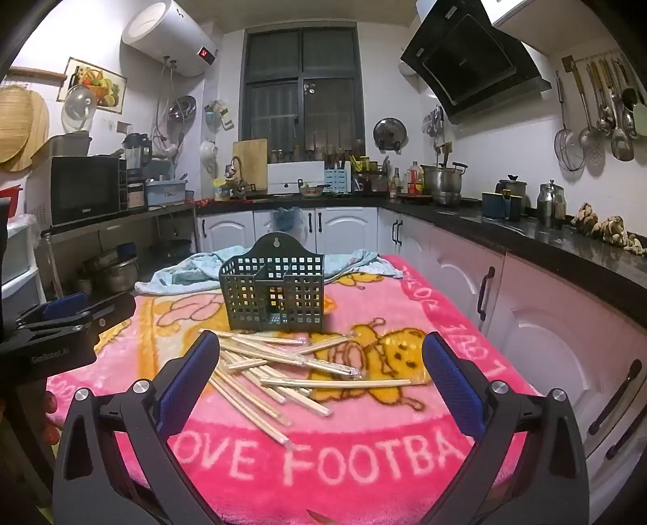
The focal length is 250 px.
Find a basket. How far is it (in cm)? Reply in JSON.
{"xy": [273, 285], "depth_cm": 39.7}
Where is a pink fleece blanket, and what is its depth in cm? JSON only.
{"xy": [376, 462], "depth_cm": 17.7}
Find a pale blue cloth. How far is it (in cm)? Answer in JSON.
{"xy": [196, 274], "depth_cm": 64.0}
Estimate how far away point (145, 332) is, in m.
0.391
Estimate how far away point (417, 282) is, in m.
0.611
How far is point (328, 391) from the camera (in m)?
0.281
